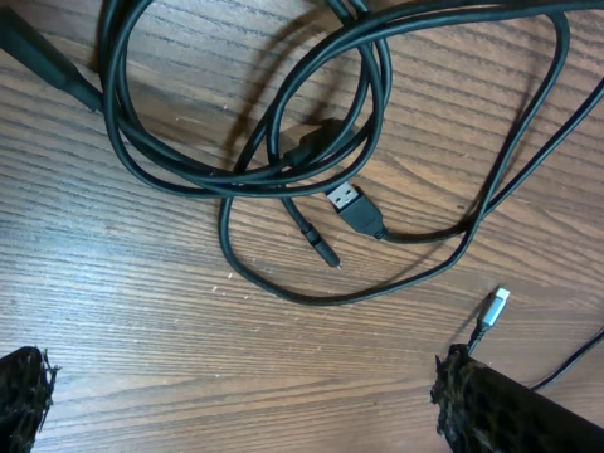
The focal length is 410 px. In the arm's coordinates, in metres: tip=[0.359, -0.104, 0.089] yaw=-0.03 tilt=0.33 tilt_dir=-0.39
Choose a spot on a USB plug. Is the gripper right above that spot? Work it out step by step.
USB plug: pixel (347, 201)
Going straight down, the gripper lands at: (179, 195)
Gap right in the image ~ 0.081 m
Gap up in the image ~ -0.017 m
Image right, in the arm's axes = (cos(yaw), sin(yaw)) = (cos(-0.03), sin(-0.03)) = (1.000, -0.030)
Image up, in the arm's axes = (-sin(yaw), cos(yaw)) = (0.030, 1.000)
Move = gap right * image right + gap up * image up = 0.081 * (1.000, -0.030) + (-0.017) * (0.030, 1.000) = (0.080, -0.019) m
Target = tip + move = (0.359, -0.104) + (0.080, -0.019) = (0.439, -0.123) m
Distance to move = sqrt(0.080**2 + (-0.019)**2) = 0.082 m
Lined up (within 0.02 m)? 0.082 >= 0.02, so no
